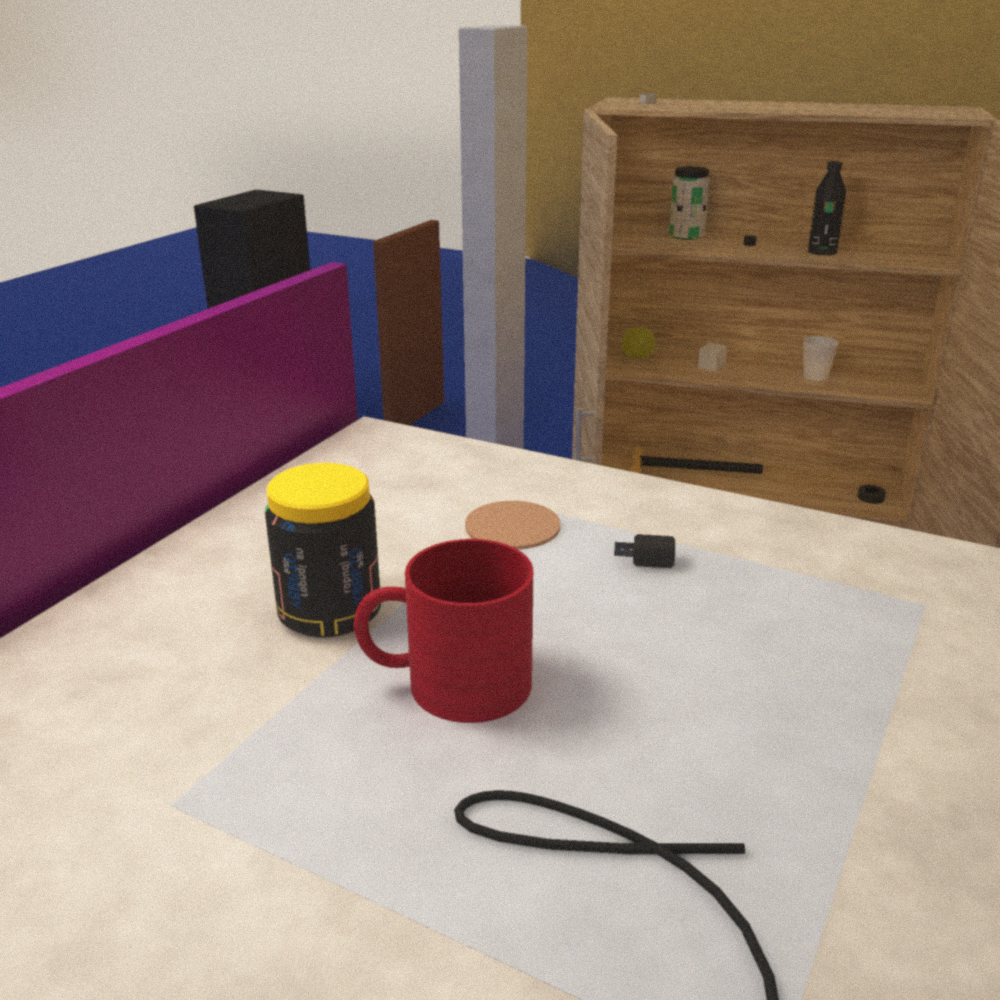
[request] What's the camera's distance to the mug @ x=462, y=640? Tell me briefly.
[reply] The camera is 66.0 cm from the mug @ x=462, y=640.
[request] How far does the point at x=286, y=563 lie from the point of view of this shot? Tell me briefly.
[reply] It's roughly 75.2 cm from the lens.
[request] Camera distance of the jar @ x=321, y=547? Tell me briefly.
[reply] I'd say 73.9 cm.
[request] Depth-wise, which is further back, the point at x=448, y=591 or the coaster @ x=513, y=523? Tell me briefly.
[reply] Probably the coaster @ x=513, y=523.
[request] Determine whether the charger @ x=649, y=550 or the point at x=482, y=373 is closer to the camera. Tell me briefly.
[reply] The nearer one is the charger @ x=649, y=550.
